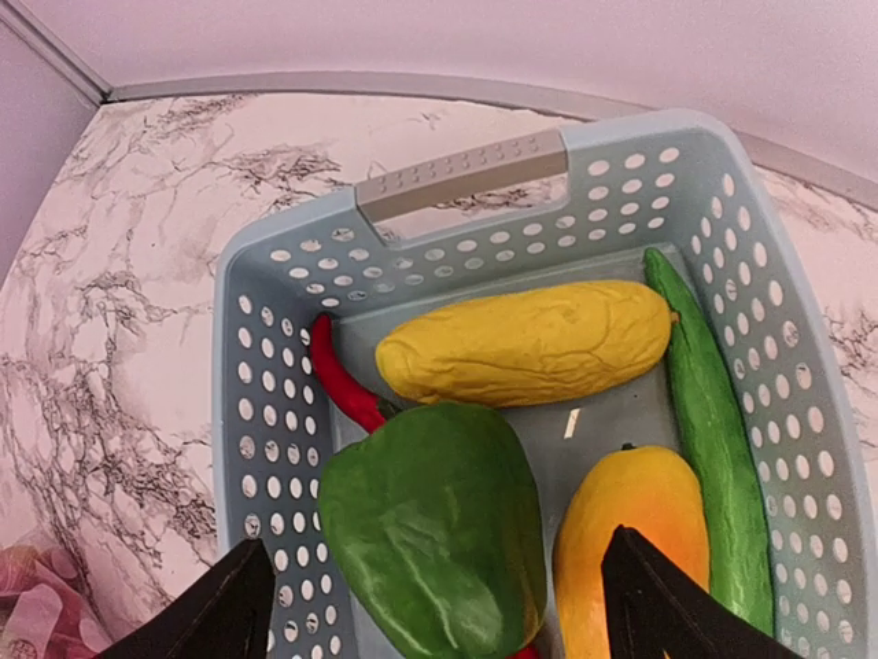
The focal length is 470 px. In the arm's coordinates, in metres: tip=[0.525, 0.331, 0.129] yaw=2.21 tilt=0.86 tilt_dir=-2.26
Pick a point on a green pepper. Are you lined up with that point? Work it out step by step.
Green pepper: at (428, 504)
Going straight down, the gripper lands at: (467, 547)
Error right in the image ~ -0.011 m
Error up in the image ~ 0.012 m
Image right, in the arm's axes = (cos(yaw), sin(yaw)) = (cos(2.21), sin(2.21)) = (-0.597, 0.803)
Image up, in the arm's axes = (-sin(yaw), cos(yaw)) = (-0.803, -0.597)
Move = error right * image right + error up * image up = -0.011 * (-0.597, 0.803) + 0.012 * (-0.803, -0.597) = (-0.003, -0.016) m
New position = tip + move = (0.525, 0.331) + (-0.003, -0.016) = (0.522, 0.315) m
Length of the move = sqrt((-0.003)**2 + (-0.016)**2) = 0.016 m
Lined up (within 0.02 m)? 0.016 < 0.02, so yes
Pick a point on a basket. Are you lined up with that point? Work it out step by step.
Basket: at (663, 179)
Going straight down, the gripper lands at: (467, 547)
Error right in the image ~ 0.082 m
Error up in the image ~ 0.130 m
Image right, in the arm's axes = (cos(yaw), sin(yaw)) = (cos(2.21), sin(2.21)) = (-0.597, 0.803)
Image up, in the arm's axes = (-sin(yaw), cos(yaw)) = (-0.803, -0.597)
Move = error right * image right + error up * image up = 0.082 * (-0.597, 0.803) + 0.130 * (-0.803, -0.597) = (-0.153, -0.012) m
New position = tip + move = (0.525, 0.331) + (-0.153, -0.012) = (0.372, 0.319) m
Length of the move = sqrt((-0.153)**2 + (-0.012)**2) = 0.153 m
Lined up (within 0.02 m)? 0.153 >= 0.02, so no
